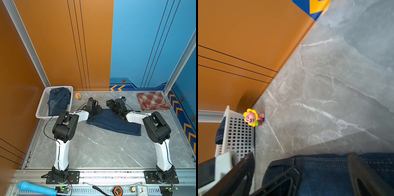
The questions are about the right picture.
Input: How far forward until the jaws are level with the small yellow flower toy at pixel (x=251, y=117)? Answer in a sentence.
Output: Measured along the approach axis, the fingertips are short of the small yellow flower toy at pixel (x=251, y=117) by 23.3 cm.
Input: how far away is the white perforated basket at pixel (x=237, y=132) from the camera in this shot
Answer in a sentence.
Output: The range from the camera to the white perforated basket at pixel (x=237, y=132) is 38.1 cm.
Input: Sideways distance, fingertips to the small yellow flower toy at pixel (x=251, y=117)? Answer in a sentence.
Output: Relative to the jaws, the side-to-side position of the small yellow flower toy at pixel (x=251, y=117) is 16.0 cm to the left.
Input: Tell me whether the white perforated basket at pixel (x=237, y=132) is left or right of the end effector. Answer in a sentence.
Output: The white perforated basket at pixel (x=237, y=132) lies to the gripper's left.
